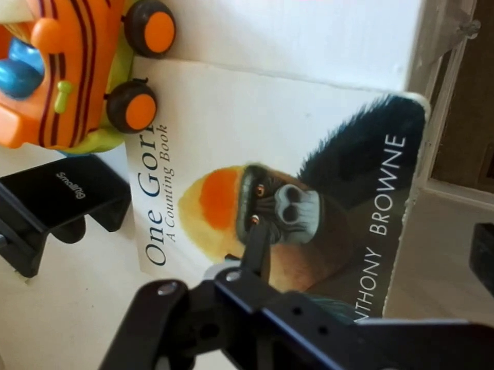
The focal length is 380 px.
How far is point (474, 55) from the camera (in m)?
1.113
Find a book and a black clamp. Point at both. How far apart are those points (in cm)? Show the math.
Book: at (288, 206), depth: about 21.7 cm
Black clamp: at (57, 195), depth: about 24.8 cm
Offset across the image: about 15.3 cm
Depth offset = 24.8 - 21.7 = 3.1 cm
Straight-line distance = sqrt(offset across the image^2 + depth offset^2) = sqrt(15.3^2 + 3.1^2) = 15.6 cm
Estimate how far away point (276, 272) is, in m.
0.240
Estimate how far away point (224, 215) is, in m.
0.239
